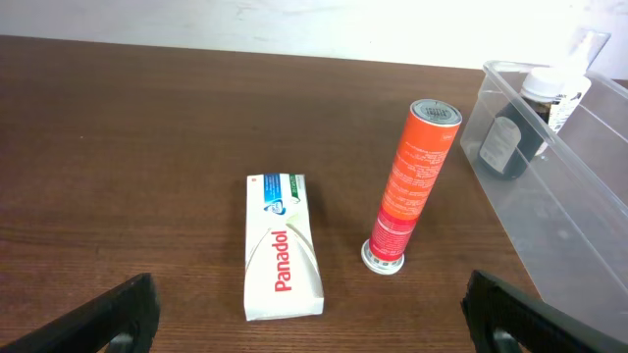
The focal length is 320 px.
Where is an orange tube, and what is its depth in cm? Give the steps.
Location: (412, 181)
Edge pixels: (389, 178), (428, 194)
Size in pixels = √((428 - 389)² + (194 - 178)²) = 42 px
Real size ≈ 2.6 cm
Depth = focal length · real size / size in pixels = 320 · 2.6 / 42 = 19.8 cm
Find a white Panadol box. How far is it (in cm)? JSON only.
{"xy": [280, 246], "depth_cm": 22.7}
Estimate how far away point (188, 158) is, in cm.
33.5
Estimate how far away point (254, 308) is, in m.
0.202
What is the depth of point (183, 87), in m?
0.446
